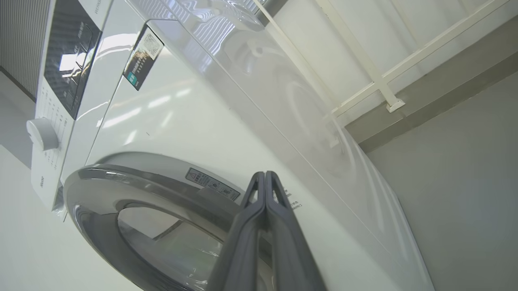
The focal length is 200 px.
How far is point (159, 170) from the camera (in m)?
0.247
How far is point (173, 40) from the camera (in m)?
0.174
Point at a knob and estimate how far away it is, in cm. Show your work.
Pixel: (41, 134)
Edge pixels: (36, 118), (49, 149)
Apparent size = sqrt((49 - 36)**2 + (149 - 118)**2) = 34 px
True size ~ 4.9 cm
Distance = focal length * true size / apparent size = 200 * 4.9 / 34 = 28.8 cm
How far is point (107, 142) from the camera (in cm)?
25.9
